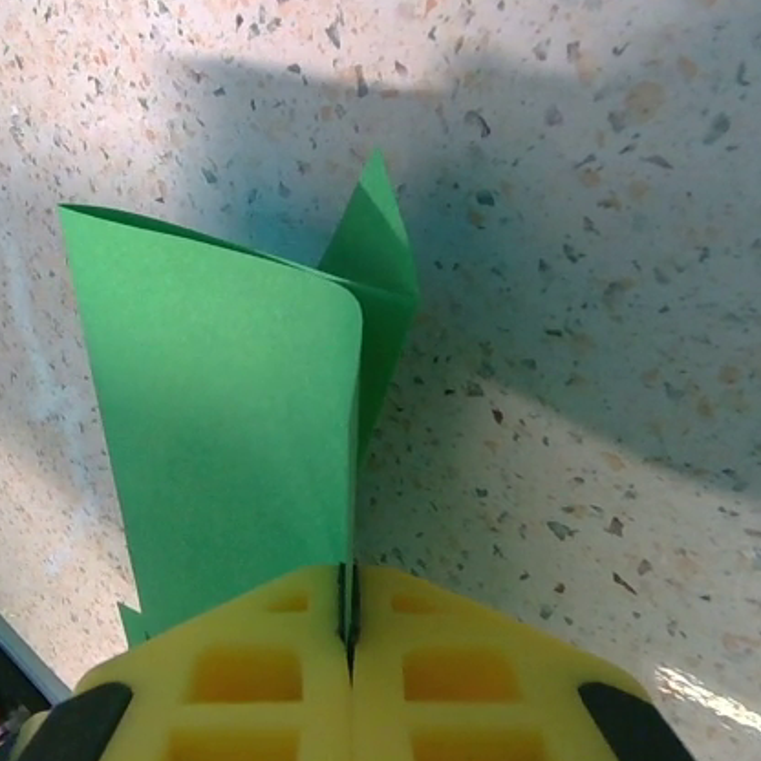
**To get the tool pointing straight at the green sheet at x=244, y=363, which way do I go and by how much?**
18 millimeters to the left, 16 millimeters up

**How much farther forward along the gripper's axis is the green sheet than the fingertips?**
37 millimeters

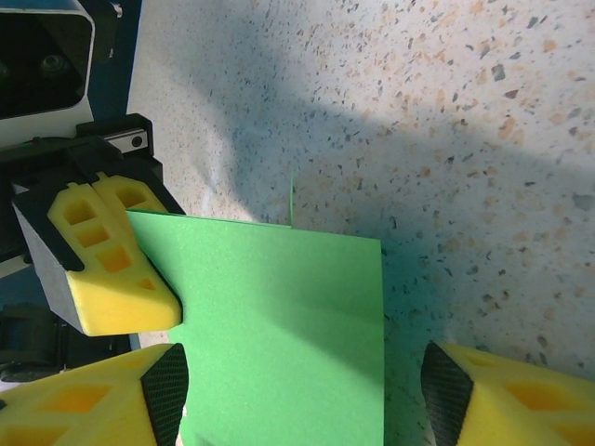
**How much farther forward along the gripper's axis is the green paper sheet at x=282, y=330 than the fingertips?**
12 millimeters

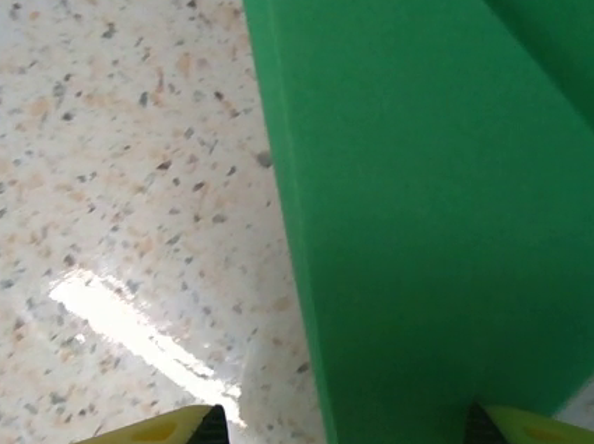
**How much farther forward along the gripper's axis is the green paper at x=481, y=253 than the fingertips?**
22 millimeters

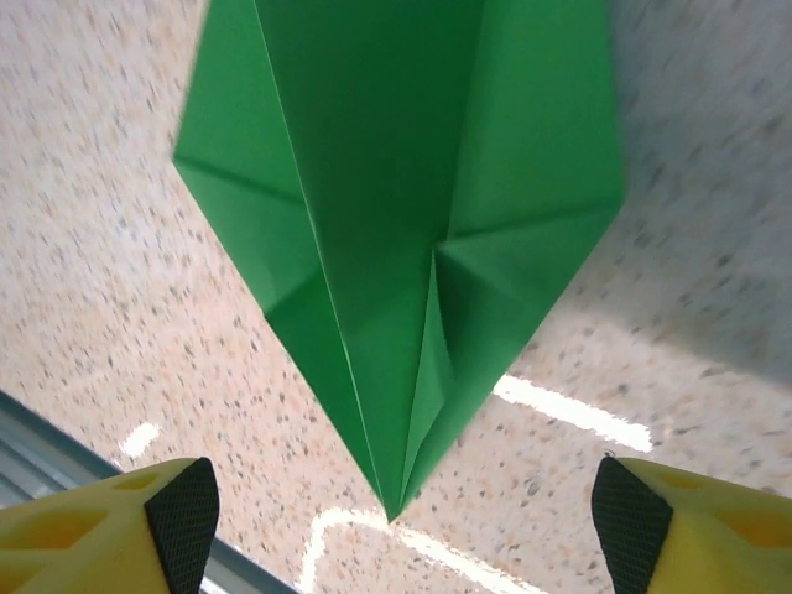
**How much farther forward along the gripper's axis is the green paper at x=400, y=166 than the fingertips?**
49 millimeters

